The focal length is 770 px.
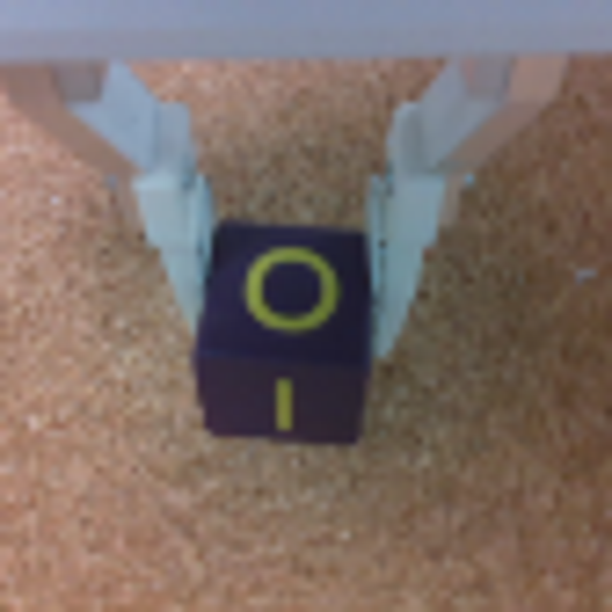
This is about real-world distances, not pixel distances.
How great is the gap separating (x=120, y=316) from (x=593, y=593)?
0.145m

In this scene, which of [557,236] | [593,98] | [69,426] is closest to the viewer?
[69,426]

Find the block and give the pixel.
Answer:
(287, 338)

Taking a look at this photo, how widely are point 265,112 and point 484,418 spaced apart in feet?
0.411

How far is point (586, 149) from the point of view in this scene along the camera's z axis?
0.246 meters

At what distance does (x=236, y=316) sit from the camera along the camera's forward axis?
160 millimetres

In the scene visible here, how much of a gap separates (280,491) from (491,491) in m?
0.054

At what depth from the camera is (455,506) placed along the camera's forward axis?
0.196 m

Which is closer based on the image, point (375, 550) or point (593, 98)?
point (375, 550)

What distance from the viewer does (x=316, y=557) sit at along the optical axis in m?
0.191

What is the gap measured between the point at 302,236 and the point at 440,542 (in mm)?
85

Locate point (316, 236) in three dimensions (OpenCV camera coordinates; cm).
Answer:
(0.1, -1.6, 16.9)

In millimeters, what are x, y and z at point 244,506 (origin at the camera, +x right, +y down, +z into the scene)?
(-18, 51, 198)

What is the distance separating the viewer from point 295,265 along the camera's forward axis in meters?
0.164

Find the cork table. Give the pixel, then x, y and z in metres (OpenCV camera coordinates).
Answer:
[91, 455], at (-0.059, 0.040, 0.205)

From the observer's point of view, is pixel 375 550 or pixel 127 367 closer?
pixel 375 550

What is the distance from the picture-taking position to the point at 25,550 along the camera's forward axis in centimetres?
19.5

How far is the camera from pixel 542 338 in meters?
0.216

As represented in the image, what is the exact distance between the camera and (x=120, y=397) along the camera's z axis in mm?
213
